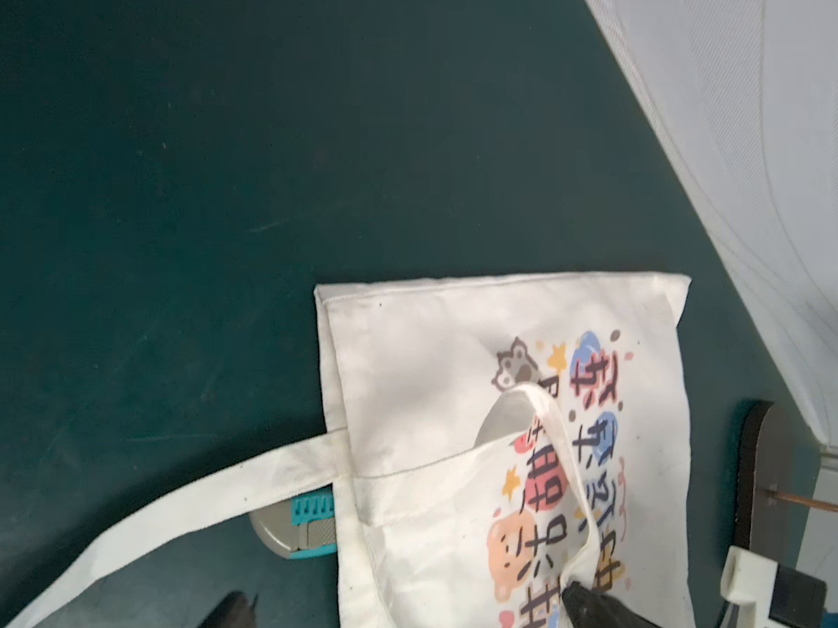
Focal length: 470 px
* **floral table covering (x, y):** floral table covering not found
